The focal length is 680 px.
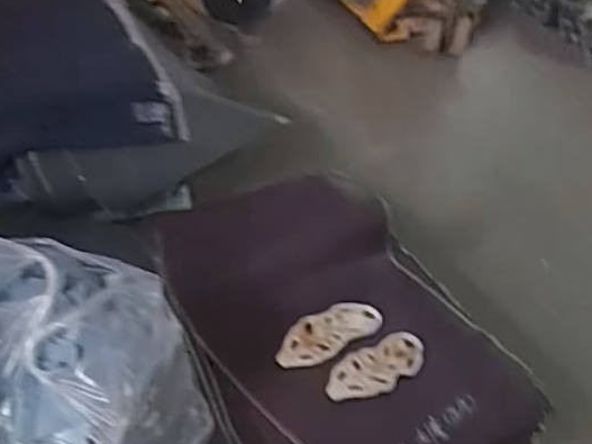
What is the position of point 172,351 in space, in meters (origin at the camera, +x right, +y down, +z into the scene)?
(-0.209, 0.223, 1.139)

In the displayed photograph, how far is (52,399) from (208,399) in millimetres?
340

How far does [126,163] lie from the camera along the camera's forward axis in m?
1.86

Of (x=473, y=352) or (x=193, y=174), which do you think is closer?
(x=473, y=352)

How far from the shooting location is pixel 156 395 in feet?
3.42

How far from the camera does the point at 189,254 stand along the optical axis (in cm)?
175.1

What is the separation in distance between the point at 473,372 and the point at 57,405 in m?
0.92

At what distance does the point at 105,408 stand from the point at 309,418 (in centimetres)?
49.2

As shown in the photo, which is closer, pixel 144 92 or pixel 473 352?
pixel 473 352

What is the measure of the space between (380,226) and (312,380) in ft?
1.47

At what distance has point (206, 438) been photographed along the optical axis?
3.924ft

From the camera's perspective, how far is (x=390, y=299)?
1632 millimetres

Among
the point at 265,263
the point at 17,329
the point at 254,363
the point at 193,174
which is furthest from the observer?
the point at 193,174

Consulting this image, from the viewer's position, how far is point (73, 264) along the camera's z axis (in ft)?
3.73

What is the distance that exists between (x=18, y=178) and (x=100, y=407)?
0.94 metres

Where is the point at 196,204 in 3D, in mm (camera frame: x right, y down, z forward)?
(-277, -39, 1941)

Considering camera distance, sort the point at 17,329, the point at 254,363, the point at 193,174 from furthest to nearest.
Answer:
1. the point at 193,174
2. the point at 254,363
3. the point at 17,329

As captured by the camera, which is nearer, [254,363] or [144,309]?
[144,309]

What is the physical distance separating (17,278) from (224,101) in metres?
1.04

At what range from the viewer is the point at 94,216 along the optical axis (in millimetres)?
1774

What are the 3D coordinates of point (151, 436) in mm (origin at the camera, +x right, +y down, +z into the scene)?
(-228, 338, 1034)

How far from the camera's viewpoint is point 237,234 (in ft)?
5.73

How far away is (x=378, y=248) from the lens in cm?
165.3
